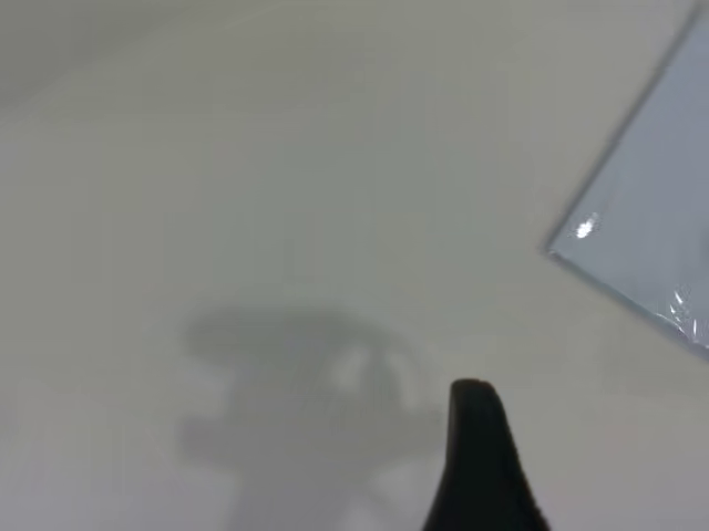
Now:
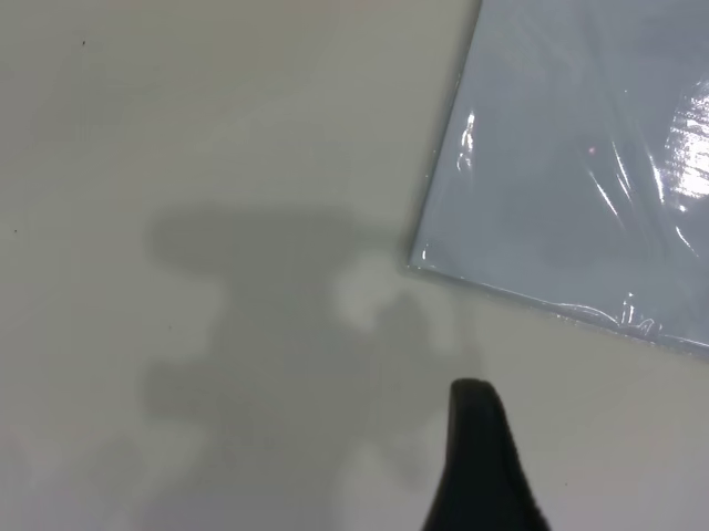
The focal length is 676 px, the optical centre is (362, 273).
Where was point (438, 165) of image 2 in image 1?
[585, 189]
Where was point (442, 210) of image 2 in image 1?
[580, 221]
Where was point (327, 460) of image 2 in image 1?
[449, 376]
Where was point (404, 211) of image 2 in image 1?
[552, 215]
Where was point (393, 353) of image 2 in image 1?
[518, 314]
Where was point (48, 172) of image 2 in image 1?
[316, 122]
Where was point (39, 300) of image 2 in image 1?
[285, 204]
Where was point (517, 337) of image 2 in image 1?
[615, 330]
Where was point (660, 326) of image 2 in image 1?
out of view
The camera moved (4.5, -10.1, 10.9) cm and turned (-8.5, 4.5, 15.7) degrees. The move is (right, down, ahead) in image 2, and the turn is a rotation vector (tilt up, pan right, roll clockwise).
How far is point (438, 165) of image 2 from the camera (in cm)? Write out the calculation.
In image 1: (585, 189)
Lens distortion: small
Corrected for the turn = (585, 189) rotated by (8.5, -4.5, -15.7) degrees = (490, 37)
Shift in y = 37 - 165 = -128 px
Pixels from centre = 37 - 273 = -236 px
Depth = (focal length · move down - pixels from centre · move ahead) / shift = (676 · (-10.1) - (-236) · 10.9) / (-128) = (-6827.6 - (-2572.4)) / (-128) = -4255.2 / (-128) = 33.2 cm
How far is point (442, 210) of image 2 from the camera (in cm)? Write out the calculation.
In image 1: (580, 221)
Lens distortion: small
Corrected for the turn = (580, 221) rotated by (8.5, -4.5, -15.7) degrees = (493, 71)
Shift in y = 71 - 210 = -139 px
Pixels from centre = 71 - 273 = -202 px
Depth = (focal length · move down - pixels from centre · move ahead) / shift = (676 · (-10.1) - (-202) · 10.9) / (-139) = (-6827.6 - (-2201.8)) / (-139) = -4625.8 / (-139) = 33.3 cm
